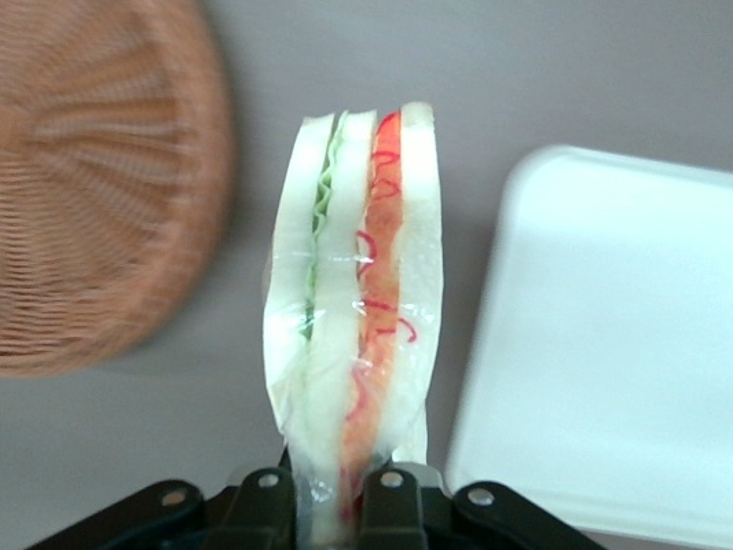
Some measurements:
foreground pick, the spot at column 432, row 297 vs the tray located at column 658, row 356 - The spot at column 432, row 297
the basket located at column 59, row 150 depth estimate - 327mm
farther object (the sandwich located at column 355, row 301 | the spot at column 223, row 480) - The spot at column 223, row 480
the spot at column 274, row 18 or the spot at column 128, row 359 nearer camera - The spot at column 274, row 18
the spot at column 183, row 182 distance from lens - 326mm
